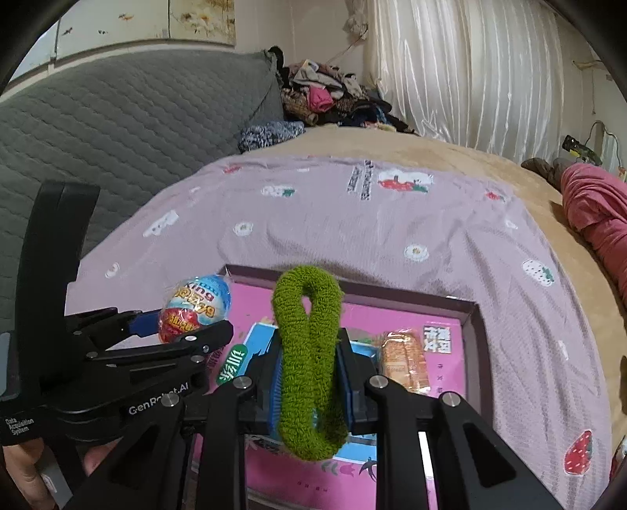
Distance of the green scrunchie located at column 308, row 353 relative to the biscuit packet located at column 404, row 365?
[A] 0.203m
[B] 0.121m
B

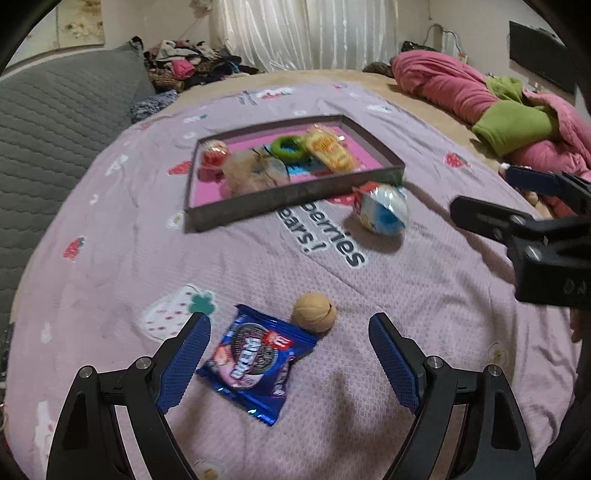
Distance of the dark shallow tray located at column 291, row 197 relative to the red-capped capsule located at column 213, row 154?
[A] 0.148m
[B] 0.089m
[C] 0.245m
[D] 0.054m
A

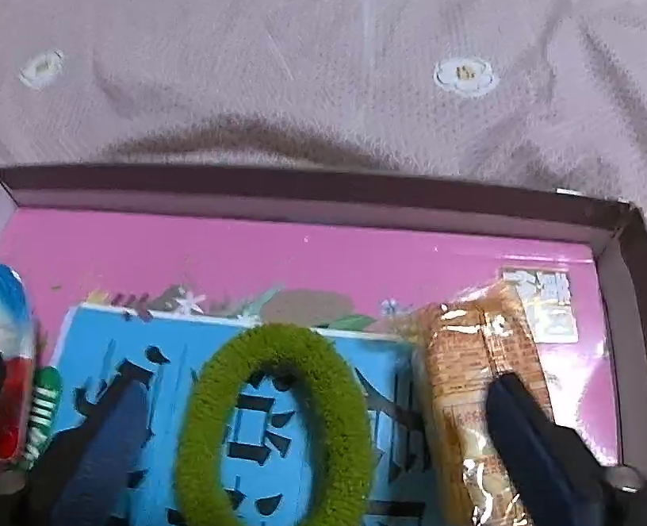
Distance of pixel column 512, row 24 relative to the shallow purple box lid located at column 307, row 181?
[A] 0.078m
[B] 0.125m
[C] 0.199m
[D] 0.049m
C

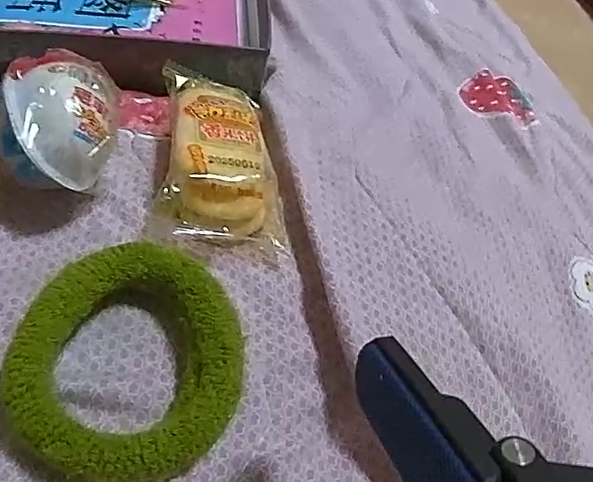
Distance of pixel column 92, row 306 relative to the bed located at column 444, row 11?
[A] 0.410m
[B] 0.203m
A

